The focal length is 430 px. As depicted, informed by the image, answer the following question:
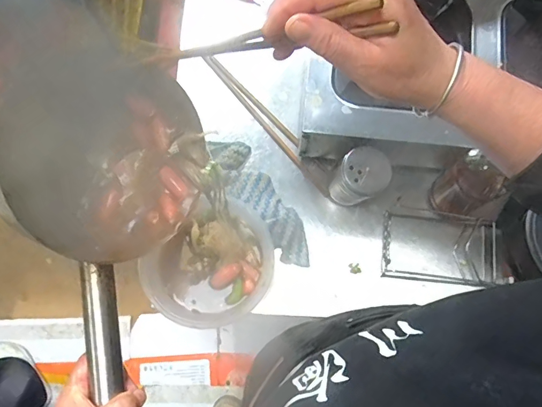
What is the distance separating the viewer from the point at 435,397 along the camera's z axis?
0.211 metres

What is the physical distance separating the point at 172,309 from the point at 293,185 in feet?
0.820

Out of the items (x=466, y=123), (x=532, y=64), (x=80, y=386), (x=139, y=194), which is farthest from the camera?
(x=532, y=64)

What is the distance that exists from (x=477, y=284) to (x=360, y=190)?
0.218 meters

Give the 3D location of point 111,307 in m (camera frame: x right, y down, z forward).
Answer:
(-0.155, 0.101, 0.418)

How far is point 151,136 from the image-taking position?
0.475 meters

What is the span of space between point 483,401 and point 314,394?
0.286 feet

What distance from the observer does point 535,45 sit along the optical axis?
1.807ft

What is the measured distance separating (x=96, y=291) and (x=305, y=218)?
0.321 m

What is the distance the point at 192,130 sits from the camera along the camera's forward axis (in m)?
0.470

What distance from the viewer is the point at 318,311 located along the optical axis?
61.6 cm

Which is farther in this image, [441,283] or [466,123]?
[441,283]

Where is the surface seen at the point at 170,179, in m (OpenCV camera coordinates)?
(-0.109, -0.026, 0.465)

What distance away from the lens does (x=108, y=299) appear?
416 mm

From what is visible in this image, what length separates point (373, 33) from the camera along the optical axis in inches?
10.59

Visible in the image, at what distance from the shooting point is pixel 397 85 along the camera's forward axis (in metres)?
0.289

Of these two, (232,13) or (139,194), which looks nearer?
(139,194)

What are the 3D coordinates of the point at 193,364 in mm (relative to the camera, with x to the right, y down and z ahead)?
(-240, 497, 1322)

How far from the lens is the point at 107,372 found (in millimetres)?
403

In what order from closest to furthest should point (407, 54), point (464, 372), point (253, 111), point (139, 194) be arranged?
point (464, 372)
point (407, 54)
point (139, 194)
point (253, 111)

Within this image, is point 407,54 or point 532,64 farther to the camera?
point 532,64

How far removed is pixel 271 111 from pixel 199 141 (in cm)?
23.9

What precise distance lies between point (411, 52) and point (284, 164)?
15.32 inches
